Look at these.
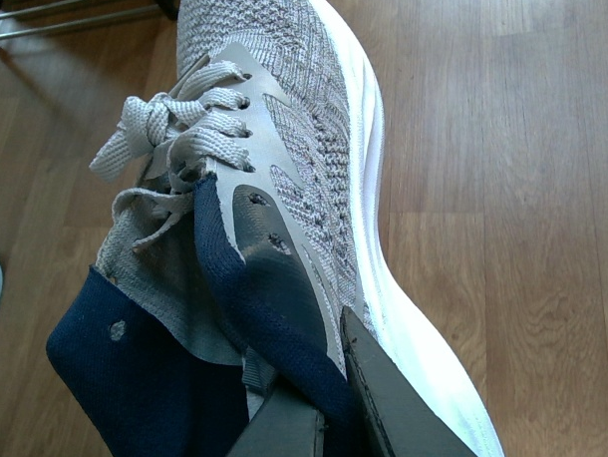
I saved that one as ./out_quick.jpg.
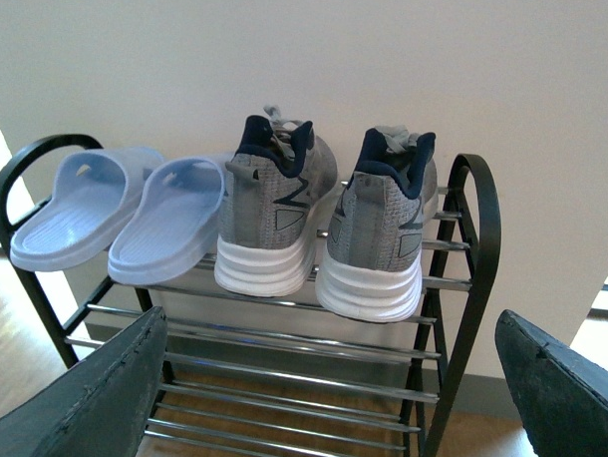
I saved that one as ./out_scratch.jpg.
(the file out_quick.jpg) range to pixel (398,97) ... 23 inches
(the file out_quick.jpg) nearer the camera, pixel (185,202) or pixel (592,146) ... pixel (185,202)
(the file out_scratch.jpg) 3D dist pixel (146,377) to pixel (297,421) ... 31 inches
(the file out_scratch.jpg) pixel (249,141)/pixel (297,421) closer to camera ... pixel (249,141)
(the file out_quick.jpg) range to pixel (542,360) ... 17 inches
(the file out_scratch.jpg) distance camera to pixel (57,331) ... 20 inches
